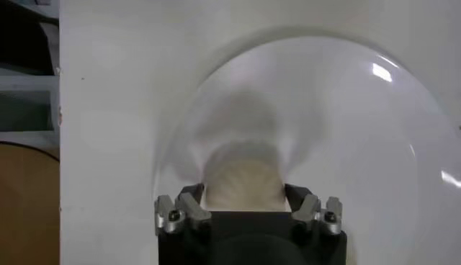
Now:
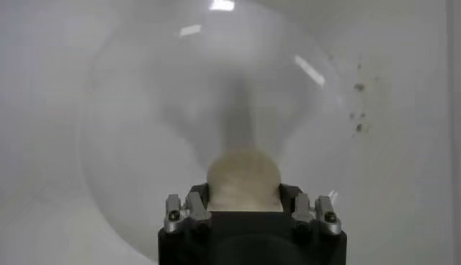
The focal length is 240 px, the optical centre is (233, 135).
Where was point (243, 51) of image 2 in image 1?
[331, 96]
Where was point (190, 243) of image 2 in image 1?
on the gripper
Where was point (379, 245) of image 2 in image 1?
out of view
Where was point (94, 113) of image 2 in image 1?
[170, 181]
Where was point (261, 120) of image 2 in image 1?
[352, 175]
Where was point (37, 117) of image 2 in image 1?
[107, 183]
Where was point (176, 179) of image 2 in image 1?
hidden
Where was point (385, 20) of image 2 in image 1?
out of view
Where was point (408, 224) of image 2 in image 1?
out of view
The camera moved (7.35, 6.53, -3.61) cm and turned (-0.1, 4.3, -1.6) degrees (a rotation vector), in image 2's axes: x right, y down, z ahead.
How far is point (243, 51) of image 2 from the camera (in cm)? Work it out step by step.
Match in image 1: (331, 96)
Lens distortion: small
Corrected for the turn = (331, 96) rotated by (0.1, -4.3, 1.6) degrees = (312, 99)
Disparity in x = 312 - 243 = 69 px
Pixels from centre = 312 - 233 = 79 px
Depth = (focal length · move right - pixels from centre · move ahead) / disparity = (240 · 7.35 - 79 · (-3.61)) / 69 = (1764 - (-285.19)) / 69 = 2049.19 / 69 = 29.7 cm
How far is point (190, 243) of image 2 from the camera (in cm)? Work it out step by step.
Match in image 1: it moves with the camera, so can't triangulate
Depth by eye ≈ 13.4 cm
